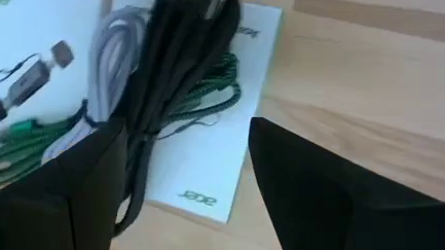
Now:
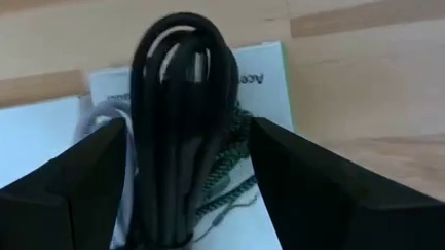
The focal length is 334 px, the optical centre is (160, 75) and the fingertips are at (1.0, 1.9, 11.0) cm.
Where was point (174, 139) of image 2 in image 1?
[174, 55]
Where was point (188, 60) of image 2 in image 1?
out of view
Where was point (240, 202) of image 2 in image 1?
[204, 121]
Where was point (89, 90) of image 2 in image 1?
out of view
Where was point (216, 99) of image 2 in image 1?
[215, 38]
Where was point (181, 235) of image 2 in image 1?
[152, 127]
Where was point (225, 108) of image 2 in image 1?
[219, 46]
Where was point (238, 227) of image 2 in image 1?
[195, 139]
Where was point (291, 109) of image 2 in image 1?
[269, 64]
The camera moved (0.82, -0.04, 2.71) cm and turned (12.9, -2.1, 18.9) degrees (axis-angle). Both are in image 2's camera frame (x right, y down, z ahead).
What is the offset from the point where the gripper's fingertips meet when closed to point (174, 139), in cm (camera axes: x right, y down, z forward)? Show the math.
In image 1: (174, 55)
Lens distortion: small
Corrected for the turn = (174, 55) rotated by (-12.9, 2.1, -18.9) degrees = (191, 124)
Parallax in x = 191 - 174 = 17 px
Pixels from centre = 191 - 160 = 31 px
Depth = (focal length * move right - pixels from centre * move ahead) / parallax = (334 * 0.82 - 31 * 2.71) / 17 = (273.88 - 84.01) / 17 = 189.87 / 17 = 11.2 cm
Right of the camera = (x - centre x) * depth / focal length = (174 - 160) * 11.2 / 334 = 0.5 cm
Down from the camera = (y - centre y) * depth / focal length = (139 - 75) * 11.2 / 334 = 2.1 cm
From the fingertips = (right, down, depth) - fingertips = (0.5, 2.1, 11.2) - (1.0, 1.9, 11.0) = (-0.5, 0.2, 0.2) cm
Would closing now pinch that exact spot? yes
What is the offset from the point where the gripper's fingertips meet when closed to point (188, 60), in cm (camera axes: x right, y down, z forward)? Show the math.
In image 1: out of view, so can't triangulate
Depth ~ 10.3 cm
Right of the camera = (x - centre x) * depth / focal length = (188 - 160) * 10.3 / 334 = 0.9 cm
Down from the camera = (y - centre y) * depth / focal length = (60 - 75) * 10.3 / 334 = -0.5 cm
From the fingertips = (right, down, depth) - fingertips = (0.9, -0.5, 10.3) - (1.0, 1.9, 11.0) = (-0.1, -2.4, -0.7) cm
Would closing now pinch that exact spot? no
